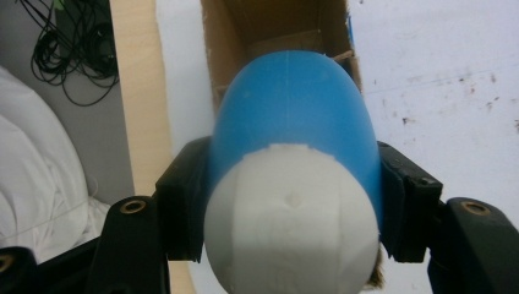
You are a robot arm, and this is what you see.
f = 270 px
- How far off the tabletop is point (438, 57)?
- 0 mm
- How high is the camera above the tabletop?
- 349 mm
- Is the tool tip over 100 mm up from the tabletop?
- yes
